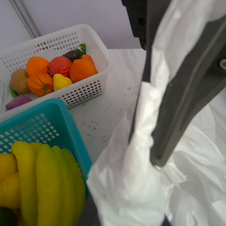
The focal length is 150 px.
gap between jaw tips and the teal basket at 8,126?
[A] 31 centimetres [B] 21 centimetres
[A] 31 centimetres

